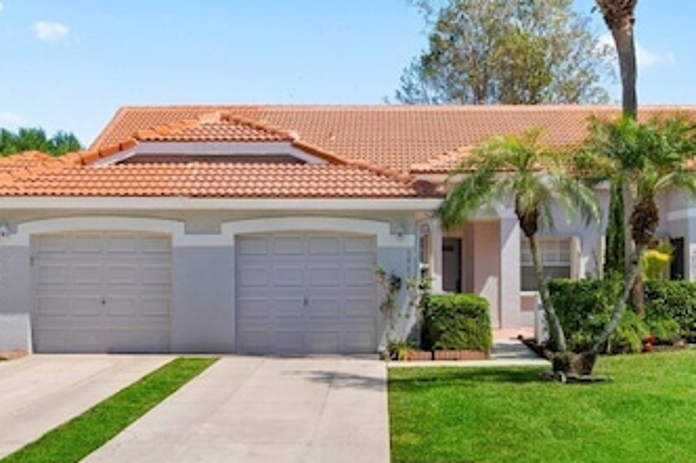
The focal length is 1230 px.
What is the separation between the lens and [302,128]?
35.3m

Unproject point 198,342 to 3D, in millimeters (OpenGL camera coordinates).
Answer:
(-2697, -2002, -22808)

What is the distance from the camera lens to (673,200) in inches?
1147

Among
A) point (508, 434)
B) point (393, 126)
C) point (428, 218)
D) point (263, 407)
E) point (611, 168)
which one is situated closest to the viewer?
point (508, 434)

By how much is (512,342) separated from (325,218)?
5728 mm

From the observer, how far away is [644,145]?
18.8m

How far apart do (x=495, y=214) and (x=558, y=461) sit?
1668 cm

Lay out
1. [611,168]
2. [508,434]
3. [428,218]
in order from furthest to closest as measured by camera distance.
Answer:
[428,218] > [611,168] > [508,434]

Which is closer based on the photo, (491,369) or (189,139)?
(491,369)

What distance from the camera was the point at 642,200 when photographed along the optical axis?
19.1 m

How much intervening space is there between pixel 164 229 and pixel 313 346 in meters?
3.45

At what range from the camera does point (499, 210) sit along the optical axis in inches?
1126

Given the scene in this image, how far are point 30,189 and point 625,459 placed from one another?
13836 millimetres

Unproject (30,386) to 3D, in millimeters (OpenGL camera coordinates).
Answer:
(-4654, -2270, -18772)

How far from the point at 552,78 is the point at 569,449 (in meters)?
37.0

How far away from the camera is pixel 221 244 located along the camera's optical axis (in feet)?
74.6

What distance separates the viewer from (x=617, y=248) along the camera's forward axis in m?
25.4

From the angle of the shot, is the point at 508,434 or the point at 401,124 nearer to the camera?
the point at 508,434

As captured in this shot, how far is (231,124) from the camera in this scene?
1023 inches

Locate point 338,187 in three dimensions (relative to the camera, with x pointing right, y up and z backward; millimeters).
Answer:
(-167, 806, -22622)

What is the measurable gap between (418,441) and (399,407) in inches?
101

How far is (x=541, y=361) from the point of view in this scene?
21.7 meters
